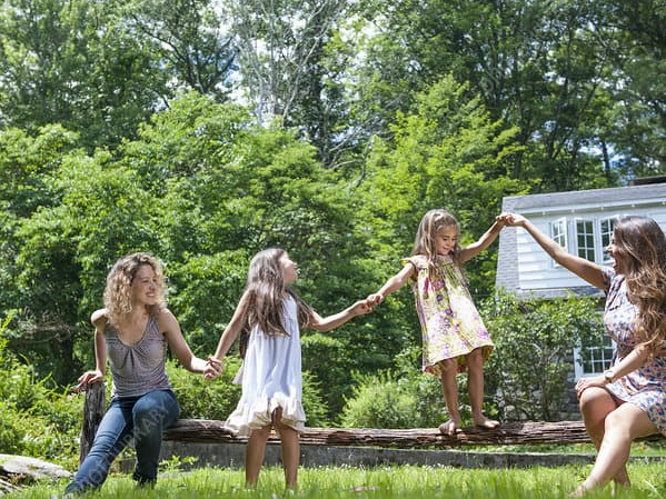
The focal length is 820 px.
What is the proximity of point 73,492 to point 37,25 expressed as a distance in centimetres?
2938

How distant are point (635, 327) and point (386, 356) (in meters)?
18.7

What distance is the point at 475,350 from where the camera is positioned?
692cm

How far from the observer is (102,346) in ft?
20.7

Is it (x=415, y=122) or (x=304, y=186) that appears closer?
(x=304, y=186)

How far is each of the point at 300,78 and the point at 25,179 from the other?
14413mm

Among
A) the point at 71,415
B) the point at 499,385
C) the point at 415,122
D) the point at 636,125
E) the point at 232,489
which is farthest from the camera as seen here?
the point at 636,125

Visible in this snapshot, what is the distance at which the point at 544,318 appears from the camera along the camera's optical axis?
58.0 feet

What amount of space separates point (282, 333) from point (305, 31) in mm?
29958

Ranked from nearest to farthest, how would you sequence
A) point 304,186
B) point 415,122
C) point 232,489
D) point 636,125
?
point 232,489 → point 304,186 → point 415,122 → point 636,125

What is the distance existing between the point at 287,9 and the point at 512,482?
107 ft

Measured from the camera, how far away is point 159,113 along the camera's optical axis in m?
26.5

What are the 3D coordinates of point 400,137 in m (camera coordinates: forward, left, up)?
(31.14, -2.56, 4.24)

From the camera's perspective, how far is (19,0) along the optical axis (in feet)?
102

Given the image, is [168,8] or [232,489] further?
[168,8]

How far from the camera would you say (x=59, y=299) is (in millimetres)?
22481

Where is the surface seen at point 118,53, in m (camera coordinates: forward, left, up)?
(32.15, 8.40, 7.66)

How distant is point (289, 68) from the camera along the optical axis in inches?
1357

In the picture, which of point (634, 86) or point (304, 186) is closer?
point (304, 186)

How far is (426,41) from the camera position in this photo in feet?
118

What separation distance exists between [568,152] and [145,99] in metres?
18.3

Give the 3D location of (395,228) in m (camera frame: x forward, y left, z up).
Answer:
(29.26, -2.21, 0.75)

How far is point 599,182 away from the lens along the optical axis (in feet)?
115
